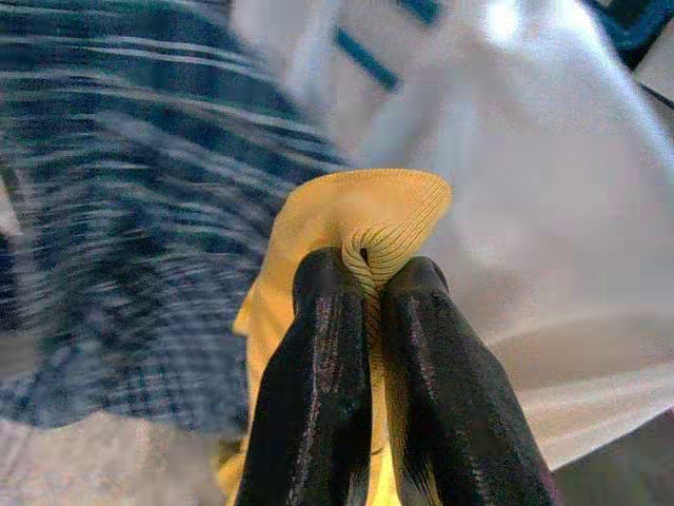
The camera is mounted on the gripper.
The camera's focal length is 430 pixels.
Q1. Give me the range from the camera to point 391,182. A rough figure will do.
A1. 9 centimeters

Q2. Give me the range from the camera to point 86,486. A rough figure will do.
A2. 61 centimeters

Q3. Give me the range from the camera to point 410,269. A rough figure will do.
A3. 8 centimeters

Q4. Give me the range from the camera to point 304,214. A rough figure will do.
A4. 11 centimeters

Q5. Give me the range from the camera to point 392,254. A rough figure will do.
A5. 8 centimeters

